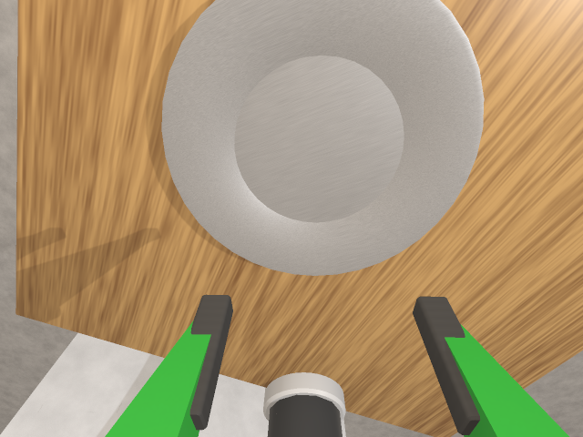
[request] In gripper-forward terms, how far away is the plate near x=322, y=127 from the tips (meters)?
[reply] 0.128 m.
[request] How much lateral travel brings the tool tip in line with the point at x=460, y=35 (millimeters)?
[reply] 73 mm right.
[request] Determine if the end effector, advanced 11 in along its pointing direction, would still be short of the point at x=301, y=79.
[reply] No.
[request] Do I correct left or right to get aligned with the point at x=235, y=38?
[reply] Left.
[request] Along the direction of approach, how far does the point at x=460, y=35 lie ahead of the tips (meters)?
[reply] 0.119 m.
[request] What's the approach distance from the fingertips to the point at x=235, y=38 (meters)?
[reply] 0.122 m.
